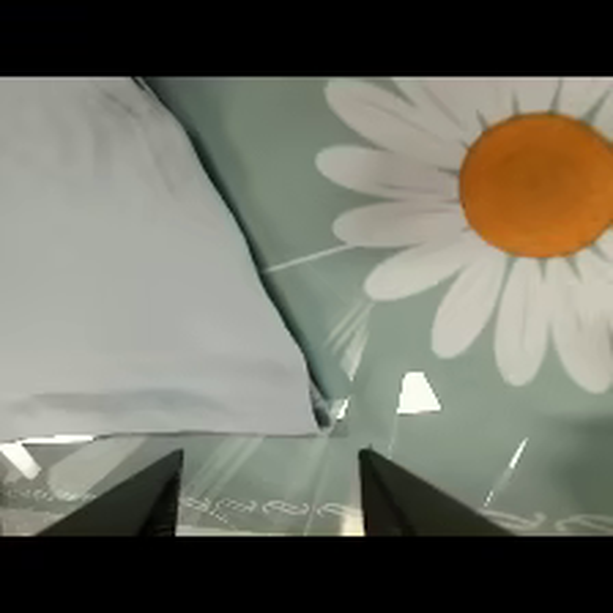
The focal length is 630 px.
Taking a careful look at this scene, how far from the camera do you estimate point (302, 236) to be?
0.656ft

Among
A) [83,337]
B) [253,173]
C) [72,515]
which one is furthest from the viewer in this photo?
[83,337]

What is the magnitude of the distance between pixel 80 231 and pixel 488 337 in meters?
0.164

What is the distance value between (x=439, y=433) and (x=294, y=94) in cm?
13.2

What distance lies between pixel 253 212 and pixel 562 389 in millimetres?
112

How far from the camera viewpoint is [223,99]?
0.619 ft

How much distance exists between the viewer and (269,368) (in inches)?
9.53

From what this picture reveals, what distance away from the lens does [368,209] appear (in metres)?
0.183

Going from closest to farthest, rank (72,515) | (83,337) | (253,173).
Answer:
(72,515) → (253,173) → (83,337)

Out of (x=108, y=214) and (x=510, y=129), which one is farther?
(x=108, y=214)

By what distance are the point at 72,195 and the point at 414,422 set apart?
16.0cm

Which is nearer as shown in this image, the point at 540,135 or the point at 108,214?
the point at 540,135

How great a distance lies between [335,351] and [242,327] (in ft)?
0.118

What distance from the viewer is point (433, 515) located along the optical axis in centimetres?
14.4

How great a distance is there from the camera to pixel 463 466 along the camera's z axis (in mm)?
239

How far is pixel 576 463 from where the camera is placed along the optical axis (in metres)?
0.211

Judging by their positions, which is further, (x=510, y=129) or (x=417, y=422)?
(x=417, y=422)

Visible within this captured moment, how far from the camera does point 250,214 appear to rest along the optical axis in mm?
206

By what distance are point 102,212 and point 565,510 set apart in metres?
0.205

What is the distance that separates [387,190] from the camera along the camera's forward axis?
177 millimetres

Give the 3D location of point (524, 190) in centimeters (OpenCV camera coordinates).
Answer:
(6.6, -3.8, 16.0)

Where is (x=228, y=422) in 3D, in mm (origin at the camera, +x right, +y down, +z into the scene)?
(-16, 36, 275)

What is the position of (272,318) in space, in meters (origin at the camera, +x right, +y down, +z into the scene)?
(0.002, -0.008, 0.226)
